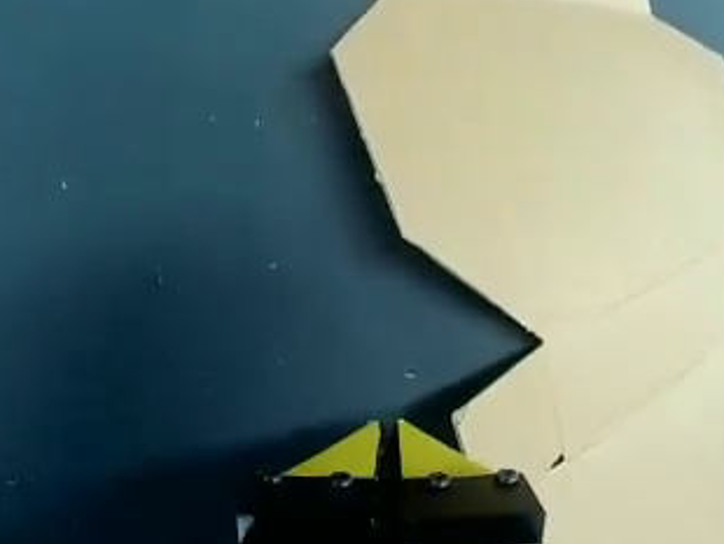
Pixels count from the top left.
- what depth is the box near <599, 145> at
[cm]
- 17.8 cm.
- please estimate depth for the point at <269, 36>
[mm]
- 151 mm.
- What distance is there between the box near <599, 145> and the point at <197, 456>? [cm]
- 18.0 cm.
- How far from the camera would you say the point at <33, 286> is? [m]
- 0.110 m.
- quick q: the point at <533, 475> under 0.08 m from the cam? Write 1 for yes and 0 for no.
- 0
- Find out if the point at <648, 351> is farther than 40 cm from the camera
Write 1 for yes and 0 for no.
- 0
